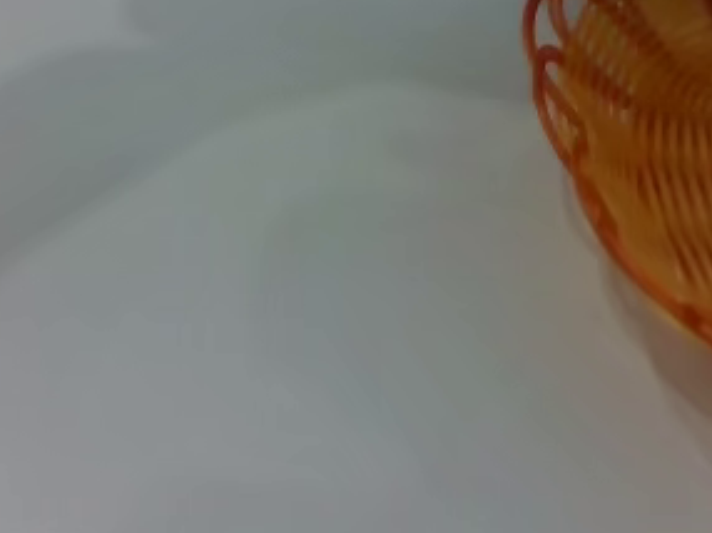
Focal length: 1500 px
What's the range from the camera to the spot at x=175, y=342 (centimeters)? 35.9
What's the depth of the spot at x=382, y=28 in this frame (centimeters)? 45.4
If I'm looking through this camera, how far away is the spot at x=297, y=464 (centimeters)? 32.7
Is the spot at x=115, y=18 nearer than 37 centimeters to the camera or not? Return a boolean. False
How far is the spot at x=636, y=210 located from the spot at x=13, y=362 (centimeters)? 15.2
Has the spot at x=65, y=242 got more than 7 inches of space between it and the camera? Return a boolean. True
